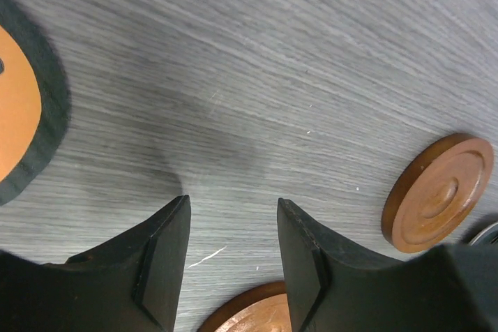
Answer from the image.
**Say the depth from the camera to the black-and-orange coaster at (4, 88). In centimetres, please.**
10.3 cm

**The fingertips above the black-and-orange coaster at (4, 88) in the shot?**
no

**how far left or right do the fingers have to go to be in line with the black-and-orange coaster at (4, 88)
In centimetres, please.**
left 7.7 cm

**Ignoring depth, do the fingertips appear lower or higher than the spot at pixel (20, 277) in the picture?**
higher

